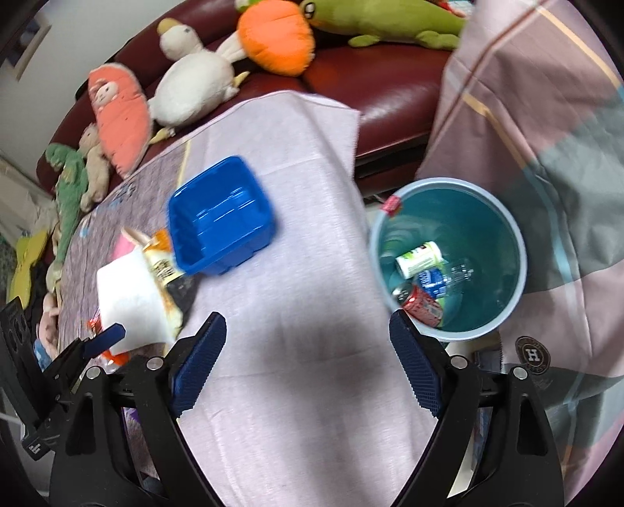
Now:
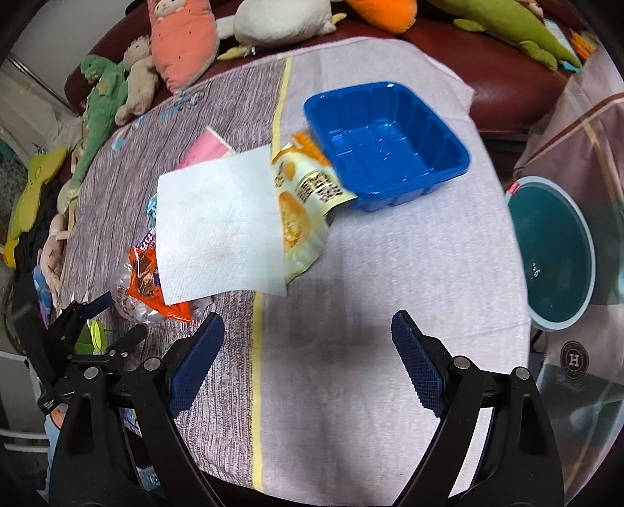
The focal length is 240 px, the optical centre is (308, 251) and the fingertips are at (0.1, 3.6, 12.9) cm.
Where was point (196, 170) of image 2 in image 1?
[114, 265]
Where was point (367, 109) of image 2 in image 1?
[221, 185]
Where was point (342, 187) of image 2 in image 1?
[175, 268]
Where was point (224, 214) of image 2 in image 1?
[134, 293]
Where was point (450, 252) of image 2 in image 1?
[282, 295]
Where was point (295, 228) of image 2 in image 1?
[168, 298]
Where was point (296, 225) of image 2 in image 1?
[166, 296]
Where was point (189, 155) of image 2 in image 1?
[116, 249]
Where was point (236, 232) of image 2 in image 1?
[143, 304]
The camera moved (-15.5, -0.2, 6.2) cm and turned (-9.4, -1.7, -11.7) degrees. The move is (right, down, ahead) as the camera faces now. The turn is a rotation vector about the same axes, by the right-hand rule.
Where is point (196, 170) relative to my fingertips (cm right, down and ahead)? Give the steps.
Same point in image 1: (114, 265)
Lens distortion: too large to triangulate
Depth by eye ≈ 20.0 cm
Right of the camera ≈ -10.6 cm
Down from the camera ≈ -7.7 cm
From the fingertips = (right, down, depth) − fingertips = (-10.6, -7.7, 20.0) − (0.1, 3.6, 12.9) = (-10.7, -11.3, 7.1) cm
Between the fingers? no
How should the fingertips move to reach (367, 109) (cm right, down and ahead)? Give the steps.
Same point in image 1: (221, 185)
Lens distortion: too large to triangulate
Depth by eye ≈ 23.1 cm
Right of the camera ≈ 6.7 cm
Down from the camera ≈ -16.0 cm
From the fingertips = (right, down, depth) − fingertips = (6.7, -16.0, 23.1) − (0.1, 3.6, 12.9) = (6.6, -19.6, 10.2) cm
Between the fingers? no
